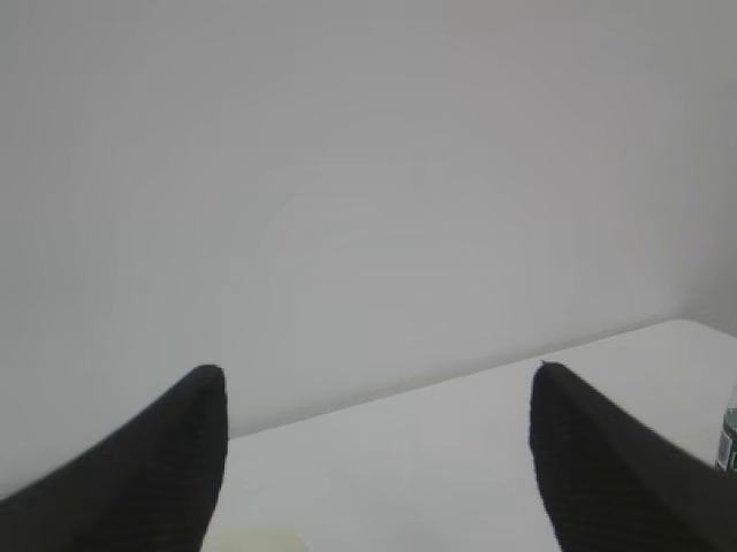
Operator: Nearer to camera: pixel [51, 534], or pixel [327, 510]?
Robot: pixel [51, 534]
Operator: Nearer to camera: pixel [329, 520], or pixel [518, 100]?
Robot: pixel [329, 520]
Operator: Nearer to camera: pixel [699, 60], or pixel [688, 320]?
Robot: pixel [699, 60]
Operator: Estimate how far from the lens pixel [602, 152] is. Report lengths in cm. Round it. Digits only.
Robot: 68
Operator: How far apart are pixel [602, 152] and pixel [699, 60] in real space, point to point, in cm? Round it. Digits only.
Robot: 17
